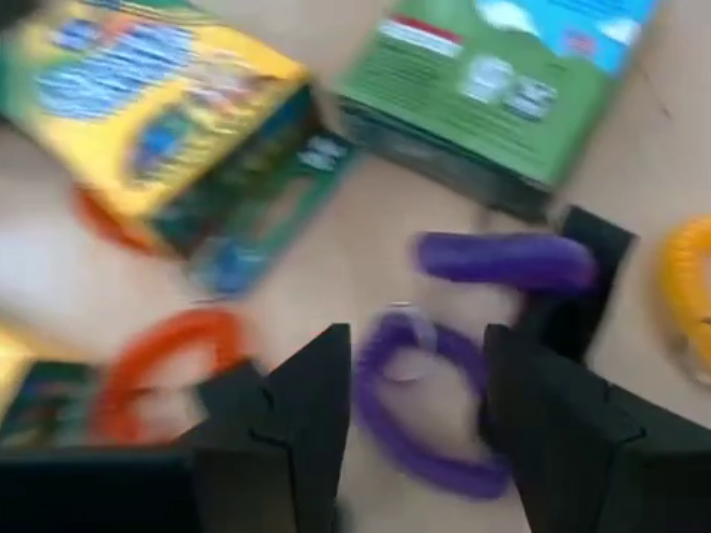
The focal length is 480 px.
1. Exercise: find the lateral displacement from the fingertips to the black clip at x=582, y=320.
4.0 cm to the right
2. How much does the wrist need to advance for the fingertips to be even with the black clip at x=582, y=320?
1.0 cm
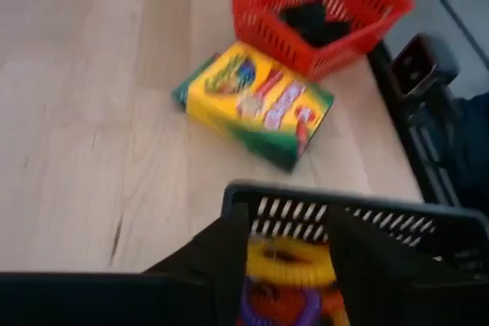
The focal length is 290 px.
3. Exercise: find the lateral displacement from the fingertips to the black basket at x=437, y=230.
10.3 cm to the right
4. How much does the wrist need to advance for the fingertips to be even with the black basket at x=437, y=230?
6.4 cm
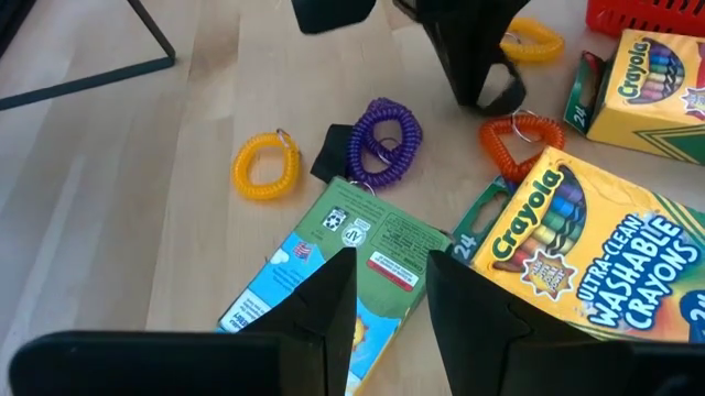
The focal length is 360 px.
5. Exercise: find the lateral displacement from the fingertips to the small black clip at x=333, y=153.
2.5 cm to the left
6. How much does the wrist need to advance for the fingertips to be even with the crayon box at x=595, y=248?
4.6 cm
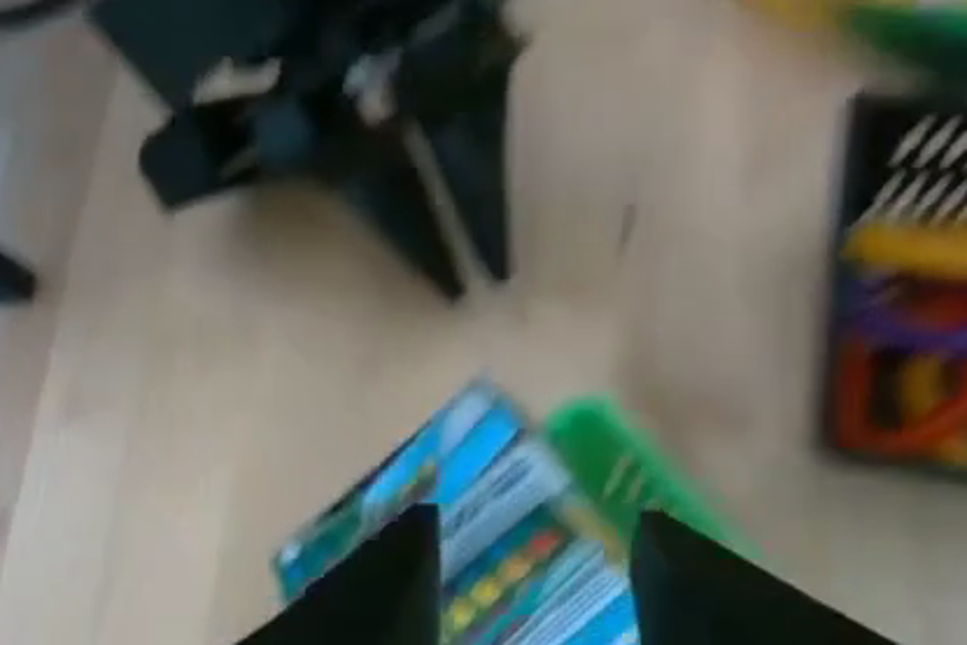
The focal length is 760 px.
7. Exercise: find the lateral displacement from the fingertips to the blue-and-green printed box at x=488, y=573.
0.4 cm to the left
8. How much does the wrist need to advance for the fingertips to be even with the blue-and-green printed box at x=488, y=573?
4.6 cm
